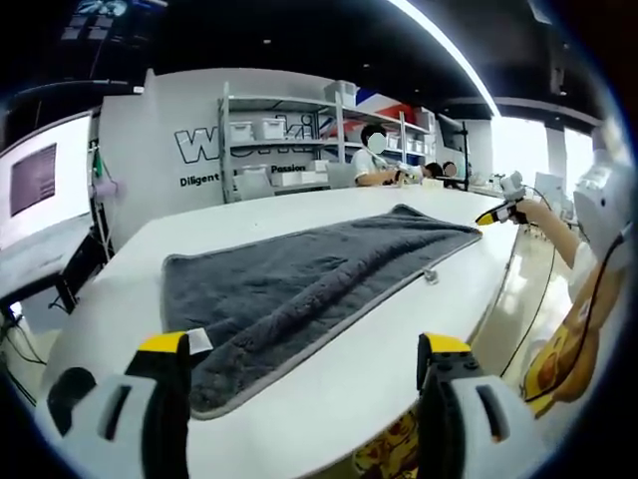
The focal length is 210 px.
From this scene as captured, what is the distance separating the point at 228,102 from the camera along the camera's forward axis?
5.914 ft

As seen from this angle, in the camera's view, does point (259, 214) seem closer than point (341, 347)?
No

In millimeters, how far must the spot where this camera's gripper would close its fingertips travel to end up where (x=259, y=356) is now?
81

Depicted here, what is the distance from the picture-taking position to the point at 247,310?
22.9cm

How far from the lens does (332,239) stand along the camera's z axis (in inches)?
17.60

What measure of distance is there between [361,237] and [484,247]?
1.039 ft

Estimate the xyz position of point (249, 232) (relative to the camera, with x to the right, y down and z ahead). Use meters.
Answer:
(-0.183, -0.026, 0.582)

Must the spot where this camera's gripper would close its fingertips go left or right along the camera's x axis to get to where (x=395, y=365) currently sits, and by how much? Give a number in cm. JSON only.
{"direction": "right", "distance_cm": 7.8}

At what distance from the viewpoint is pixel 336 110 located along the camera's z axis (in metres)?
2.447

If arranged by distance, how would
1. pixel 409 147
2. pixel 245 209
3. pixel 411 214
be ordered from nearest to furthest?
pixel 411 214
pixel 245 209
pixel 409 147

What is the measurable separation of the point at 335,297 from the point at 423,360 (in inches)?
6.56

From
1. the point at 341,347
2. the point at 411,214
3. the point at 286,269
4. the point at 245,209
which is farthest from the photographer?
the point at 245,209

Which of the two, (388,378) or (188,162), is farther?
(188,162)

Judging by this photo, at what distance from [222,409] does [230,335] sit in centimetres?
8.1

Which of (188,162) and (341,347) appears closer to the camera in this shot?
(341,347)

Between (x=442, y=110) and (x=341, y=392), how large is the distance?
6.067 metres

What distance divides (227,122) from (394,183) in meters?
1.731

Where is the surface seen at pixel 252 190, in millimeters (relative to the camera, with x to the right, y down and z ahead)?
(-503, -418, 1647)

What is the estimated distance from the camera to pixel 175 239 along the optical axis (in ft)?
1.816

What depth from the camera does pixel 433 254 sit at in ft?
1.172

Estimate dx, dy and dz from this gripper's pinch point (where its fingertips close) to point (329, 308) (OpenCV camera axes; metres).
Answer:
(0.021, 0.028, 0.110)

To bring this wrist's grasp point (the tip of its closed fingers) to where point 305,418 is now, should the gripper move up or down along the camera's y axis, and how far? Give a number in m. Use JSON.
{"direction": "down", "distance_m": 0.086}

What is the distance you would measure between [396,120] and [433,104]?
6.279 ft

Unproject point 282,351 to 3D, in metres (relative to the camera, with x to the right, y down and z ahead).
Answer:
(-0.029, 0.103, 0.176)

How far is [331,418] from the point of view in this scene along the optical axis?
0.385 ft

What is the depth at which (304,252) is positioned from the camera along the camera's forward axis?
0.385m

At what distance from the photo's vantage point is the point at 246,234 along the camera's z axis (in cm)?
56.7
